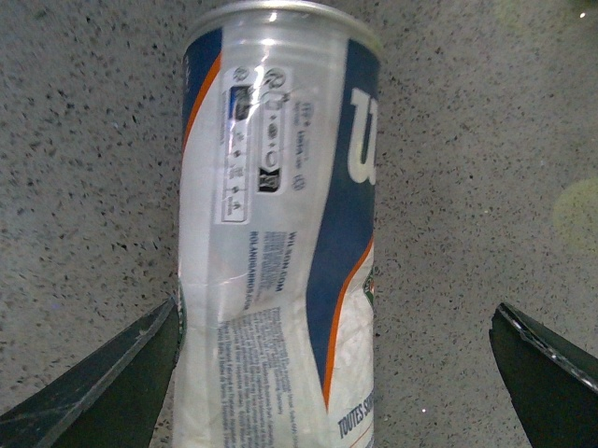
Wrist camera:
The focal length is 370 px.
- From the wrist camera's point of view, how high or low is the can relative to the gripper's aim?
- Down 0.013 metres.
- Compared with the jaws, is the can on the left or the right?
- Left.
